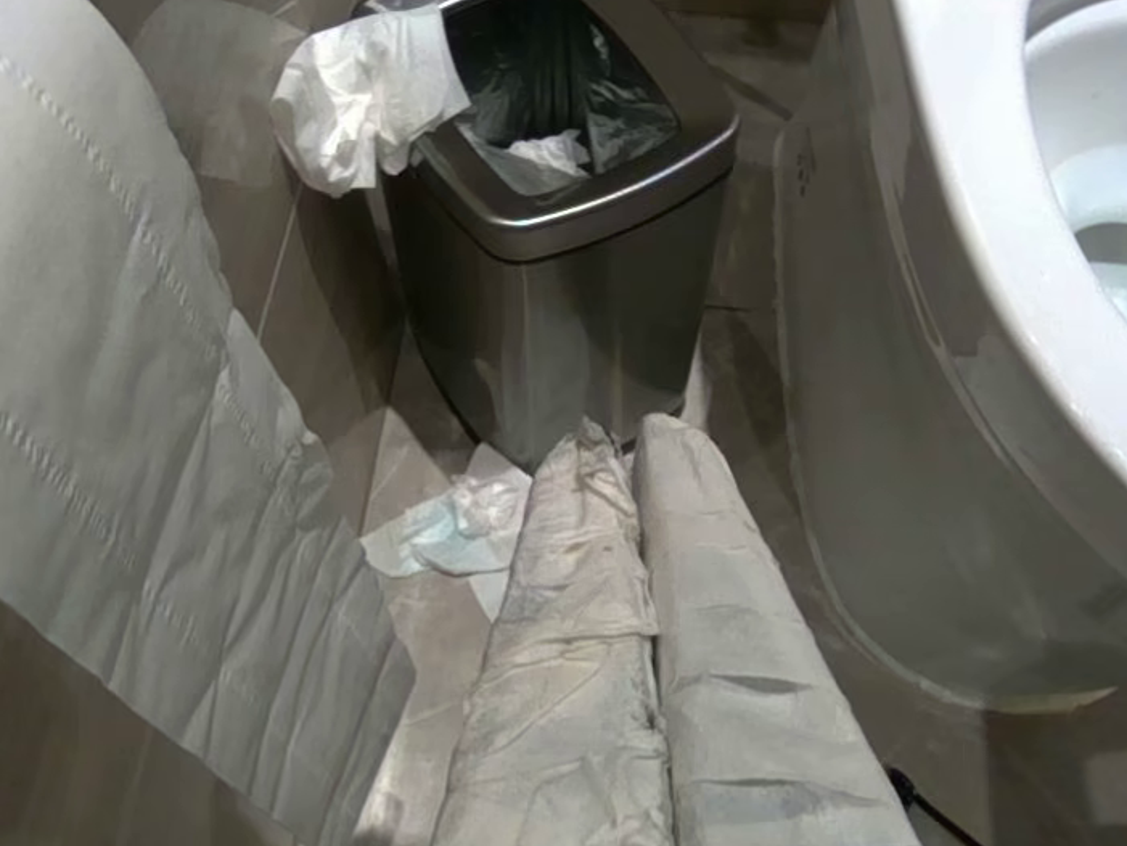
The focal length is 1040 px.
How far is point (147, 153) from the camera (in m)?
0.20
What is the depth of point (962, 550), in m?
0.64
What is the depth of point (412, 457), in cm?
85.2
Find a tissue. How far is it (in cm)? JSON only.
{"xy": [367, 84], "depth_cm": 58.5}
